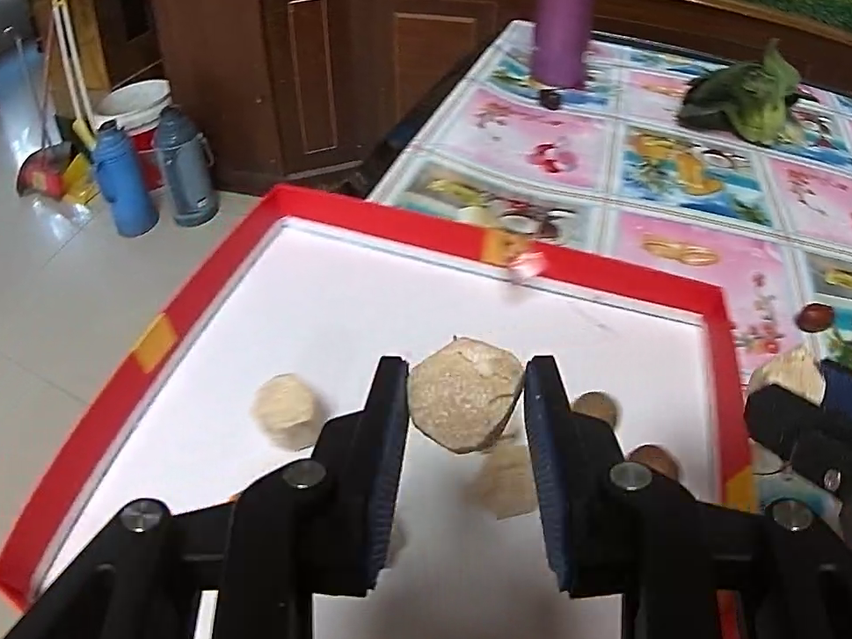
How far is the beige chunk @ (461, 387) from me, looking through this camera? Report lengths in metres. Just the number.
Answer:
0.114
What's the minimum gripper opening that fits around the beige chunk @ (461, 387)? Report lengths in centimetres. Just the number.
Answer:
2.4
